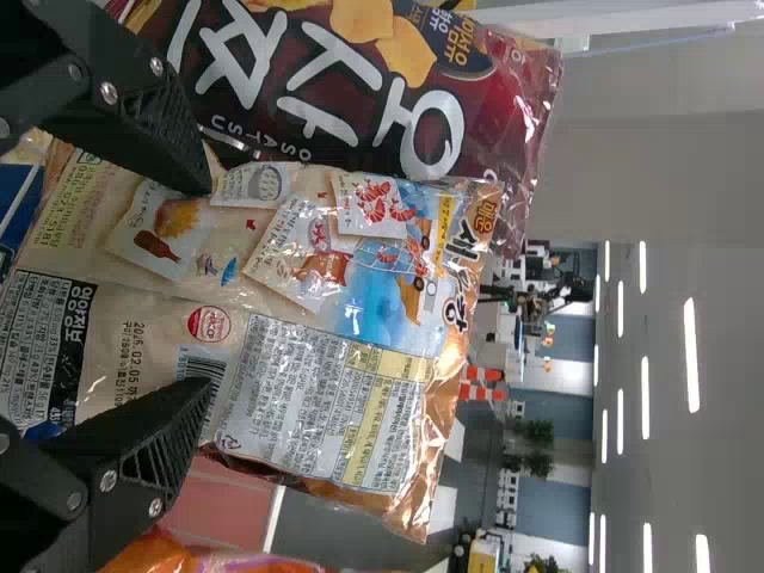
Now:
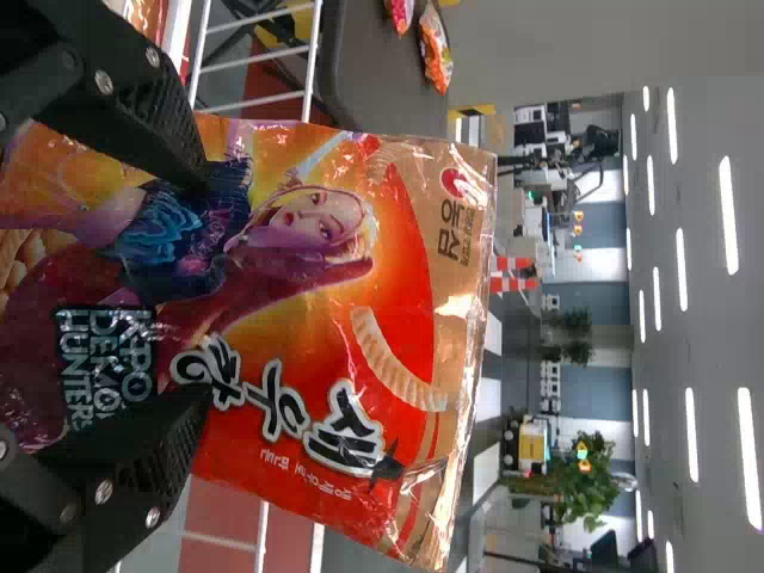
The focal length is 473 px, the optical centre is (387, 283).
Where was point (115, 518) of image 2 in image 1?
on the gripper
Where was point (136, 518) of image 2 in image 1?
on the gripper
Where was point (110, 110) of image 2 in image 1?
on the gripper
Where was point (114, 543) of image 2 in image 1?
on the gripper
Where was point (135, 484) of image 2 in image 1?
on the gripper
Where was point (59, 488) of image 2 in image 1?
on the gripper
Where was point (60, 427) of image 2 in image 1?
out of view
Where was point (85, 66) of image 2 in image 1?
on the gripper
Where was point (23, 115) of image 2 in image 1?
on the gripper
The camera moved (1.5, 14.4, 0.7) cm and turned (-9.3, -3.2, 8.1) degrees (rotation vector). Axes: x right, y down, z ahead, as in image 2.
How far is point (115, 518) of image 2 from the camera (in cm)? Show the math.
Same point in image 1: it moves with the camera, so can't triangulate
Estimated depth ~ 10.4 cm
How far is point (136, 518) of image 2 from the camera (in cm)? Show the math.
Same point in image 1: it moves with the camera, so can't triangulate
Estimated depth ~ 11.1 cm
